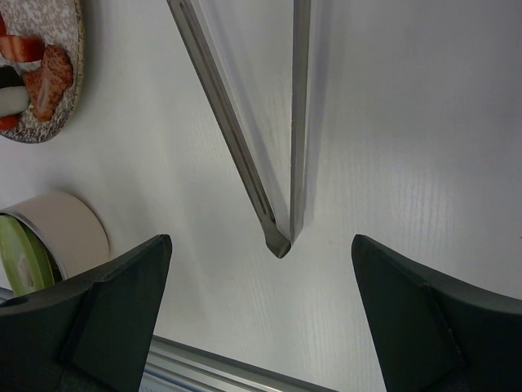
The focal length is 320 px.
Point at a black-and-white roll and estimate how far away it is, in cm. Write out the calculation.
Pixel: (13, 91)
Edges: (14, 69), (14, 113)
Size in pixels = 113 - 69 = 44 px
Physical size ~ 4.3 cm
Distance = focal length * physical size / size in pixels = 320 * 4.3 / 44 = 31.3 cm
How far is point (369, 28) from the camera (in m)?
0.174
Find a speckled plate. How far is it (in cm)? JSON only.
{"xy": [55, 20], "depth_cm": 26.0}
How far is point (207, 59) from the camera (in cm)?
22.3
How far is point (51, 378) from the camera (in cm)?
6.9
